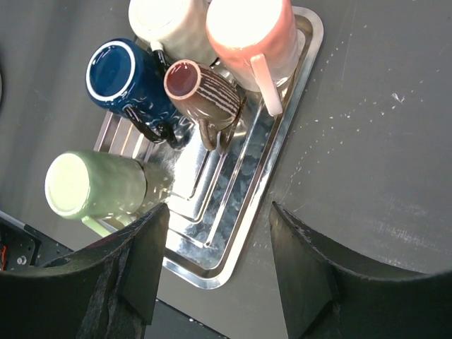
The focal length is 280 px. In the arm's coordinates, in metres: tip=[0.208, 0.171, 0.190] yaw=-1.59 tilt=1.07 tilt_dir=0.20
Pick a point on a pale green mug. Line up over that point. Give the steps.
Pale green mug: pixel (92, 186)
Spot straight below the gripper: (277, 212)
Gap right in the picture: about -0.186 m
Gap up in the picture: about 0.025 m
Picture right, in the arm's axes = (cos(yaw), sin(yaw)) = (cos(-1.59), sin(-1.59)) = (-0.019, -1.000)
Picture up, in the arm's axes = (-sin(yaw), cos(yaw)) = (1.000, -0.019)
Move = gap right * picture right + gap up * picture up = -0.186 * (-0.019, -1.000) + 0.025 * (1.000, -0.019) = (0.029, 0.186) m
Target = tip + move = (0.208, 0.171) + (0.029, 0.186) = (0.237, 0.357) m
Length of the move = sqrt(0.029^2 + 0.186^2) = 0.188 m
Lined up to begin with (within 0.02 m)? 0.188 >= 0.02, so no
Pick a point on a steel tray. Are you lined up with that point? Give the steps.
Steel tray: pixel (214, 191)
Spot straight below the gripper: (277, 212)
Gap right in the picture: about -0.078 m
Gap up in the picture: about 0.027 m
Picture right, in the arm's axes = (cos(yaw), sin(yaw)) = (cos(-1.59), sin(-1.59)) = (-0.019, -1.000)
Picture up, in the arm's axes = (-sin(yaw), cos(yaw)) = (1.000, -0.019)
Move = gap right * picture right + gap up * picture up = -0.078 * (-0.019, -1.000) + 0.027 * (1.000, -0.019) = (0.028, 0.077) m
Target = tip + move = (0.208, 0.171) + (0.028, 0.077) = (0.236, 0.248) m
Length of the move = sqrt(0.028^2 + 0.077^2) = 0.082 m
Lined up (within 0.02 m)? 0.082 >= 0.02, so no
